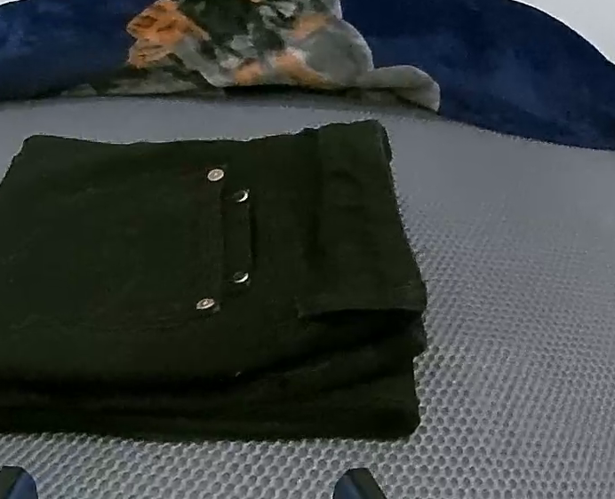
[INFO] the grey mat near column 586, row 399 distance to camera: 26cm.
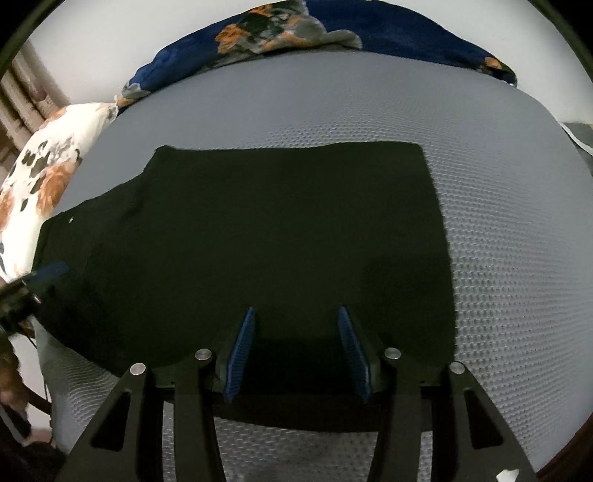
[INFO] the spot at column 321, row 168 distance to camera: 16cm.
